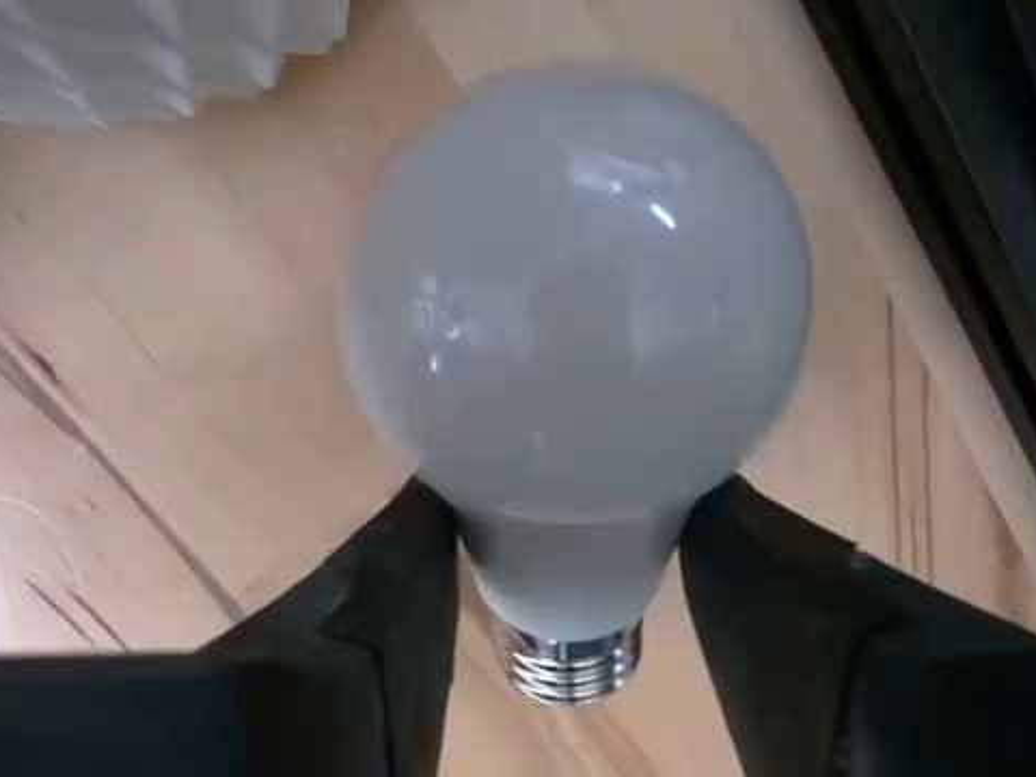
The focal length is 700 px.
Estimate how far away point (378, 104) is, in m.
0.108
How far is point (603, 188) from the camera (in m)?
0.076
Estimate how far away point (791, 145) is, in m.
0.111
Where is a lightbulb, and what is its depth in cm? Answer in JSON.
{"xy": [575, 324], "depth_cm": 7.8}
